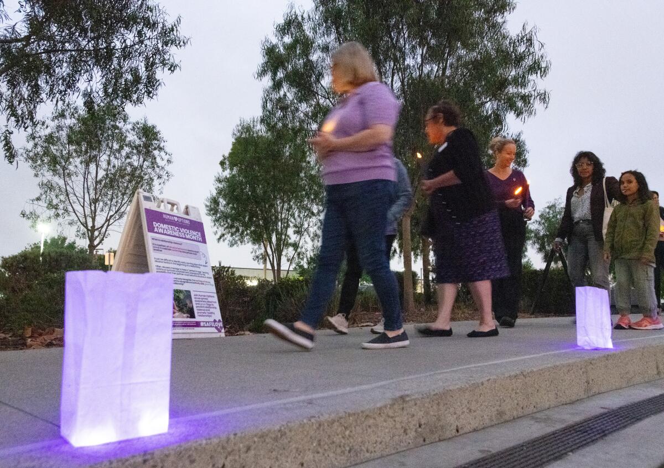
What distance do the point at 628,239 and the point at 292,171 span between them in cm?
2232

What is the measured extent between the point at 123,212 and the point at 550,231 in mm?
41431

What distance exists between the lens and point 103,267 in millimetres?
21703

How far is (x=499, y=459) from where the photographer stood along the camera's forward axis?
7.32ft

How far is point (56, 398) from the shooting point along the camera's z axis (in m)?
2.30

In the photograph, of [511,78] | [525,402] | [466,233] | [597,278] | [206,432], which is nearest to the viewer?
[206,432]

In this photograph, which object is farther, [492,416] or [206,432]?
[492,416]

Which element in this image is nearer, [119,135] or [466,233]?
[466,233]

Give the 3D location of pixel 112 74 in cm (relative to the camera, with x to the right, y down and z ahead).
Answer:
(-386, -281, 1008)

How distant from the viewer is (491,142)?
6.56 m

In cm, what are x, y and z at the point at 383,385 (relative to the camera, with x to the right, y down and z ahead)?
(23, 68, 256)

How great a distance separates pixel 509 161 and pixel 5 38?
7.88m

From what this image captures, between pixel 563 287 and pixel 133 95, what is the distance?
1030cm

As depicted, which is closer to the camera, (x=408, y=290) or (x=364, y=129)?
(x=364, y=129)

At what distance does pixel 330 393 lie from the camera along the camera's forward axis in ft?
7.85

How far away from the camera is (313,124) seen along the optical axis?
1586 centimetres

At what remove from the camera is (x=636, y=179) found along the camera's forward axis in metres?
6.33

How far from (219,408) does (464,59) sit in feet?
45.8

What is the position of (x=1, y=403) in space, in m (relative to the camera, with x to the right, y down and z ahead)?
(-1.28, 0.65, 2.21)

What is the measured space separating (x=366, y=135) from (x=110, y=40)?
26.1 ft

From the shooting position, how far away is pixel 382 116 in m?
3.60

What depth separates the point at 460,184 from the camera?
491 centimetres

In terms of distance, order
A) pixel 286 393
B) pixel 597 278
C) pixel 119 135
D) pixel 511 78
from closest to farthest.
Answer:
pixel 286 393
pixel 597 278
pixel 511 78
pixel 119 135
